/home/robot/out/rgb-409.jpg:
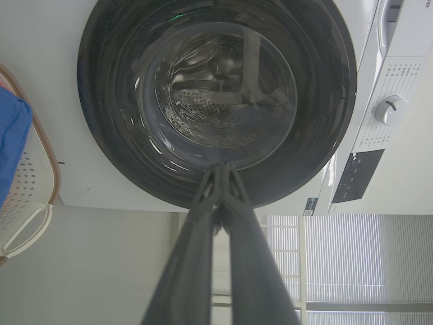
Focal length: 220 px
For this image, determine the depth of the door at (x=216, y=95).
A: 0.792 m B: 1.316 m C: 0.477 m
C
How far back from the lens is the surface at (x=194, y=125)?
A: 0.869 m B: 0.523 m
B
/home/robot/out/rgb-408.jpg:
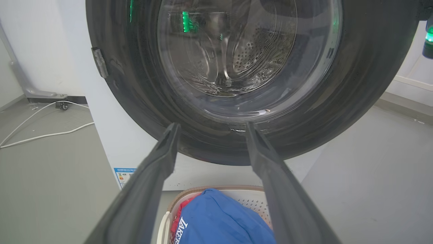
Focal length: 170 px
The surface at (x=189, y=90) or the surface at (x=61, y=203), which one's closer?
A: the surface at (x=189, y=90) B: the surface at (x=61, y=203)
A
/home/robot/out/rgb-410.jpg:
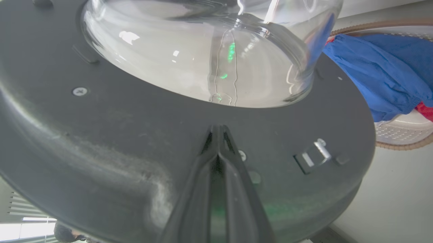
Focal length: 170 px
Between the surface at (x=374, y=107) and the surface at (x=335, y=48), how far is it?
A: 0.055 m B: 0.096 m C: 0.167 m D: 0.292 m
C
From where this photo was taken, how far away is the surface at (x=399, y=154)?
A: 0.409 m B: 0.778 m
A
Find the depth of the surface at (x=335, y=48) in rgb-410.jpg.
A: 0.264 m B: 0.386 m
B
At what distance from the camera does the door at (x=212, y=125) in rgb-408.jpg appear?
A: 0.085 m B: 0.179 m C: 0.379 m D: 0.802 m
C
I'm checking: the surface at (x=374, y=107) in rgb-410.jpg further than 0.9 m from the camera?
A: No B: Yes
A
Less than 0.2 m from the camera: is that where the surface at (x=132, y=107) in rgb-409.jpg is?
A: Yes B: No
B
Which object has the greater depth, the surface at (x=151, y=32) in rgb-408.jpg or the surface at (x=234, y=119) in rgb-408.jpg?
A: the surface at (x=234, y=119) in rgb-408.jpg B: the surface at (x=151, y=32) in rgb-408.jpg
A
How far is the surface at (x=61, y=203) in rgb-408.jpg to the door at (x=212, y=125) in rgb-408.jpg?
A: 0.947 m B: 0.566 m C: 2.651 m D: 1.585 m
B
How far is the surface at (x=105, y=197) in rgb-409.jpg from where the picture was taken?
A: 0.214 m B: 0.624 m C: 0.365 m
B
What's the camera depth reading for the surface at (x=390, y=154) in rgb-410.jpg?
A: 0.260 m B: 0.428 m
B
